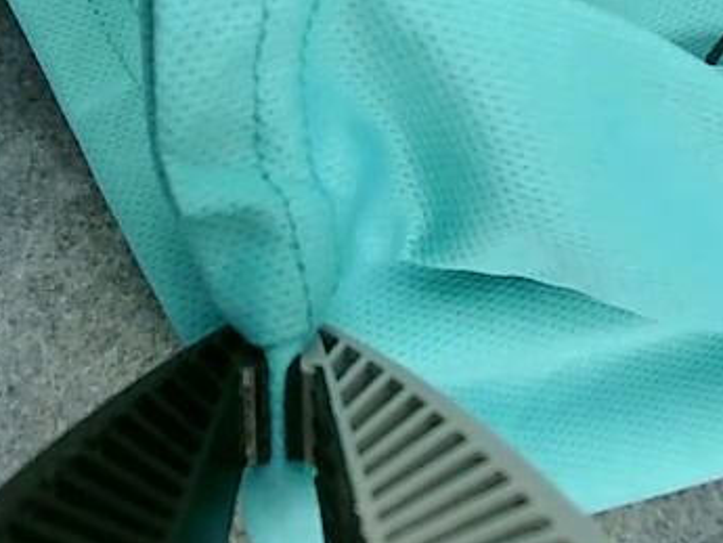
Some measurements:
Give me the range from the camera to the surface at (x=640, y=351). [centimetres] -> 16.5 cm
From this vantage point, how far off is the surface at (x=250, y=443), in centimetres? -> 12.6 cm
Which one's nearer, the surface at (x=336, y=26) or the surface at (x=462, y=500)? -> the surface at (x=462, y=500)
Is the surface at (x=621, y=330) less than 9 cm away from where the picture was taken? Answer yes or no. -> no
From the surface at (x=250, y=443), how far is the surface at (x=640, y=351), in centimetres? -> 7.3 cm
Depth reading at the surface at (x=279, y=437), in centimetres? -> 13.3 cm
